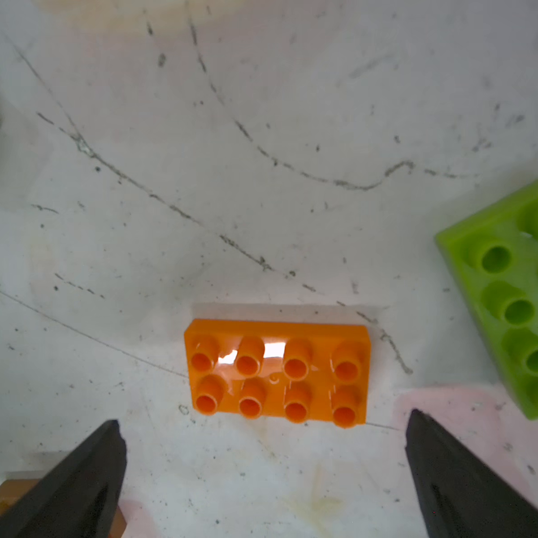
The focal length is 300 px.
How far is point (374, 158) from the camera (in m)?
0.090
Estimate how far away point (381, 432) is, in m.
0.118
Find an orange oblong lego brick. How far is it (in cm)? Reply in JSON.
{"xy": [292, 370], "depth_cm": 10.0}
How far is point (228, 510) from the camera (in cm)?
14.2
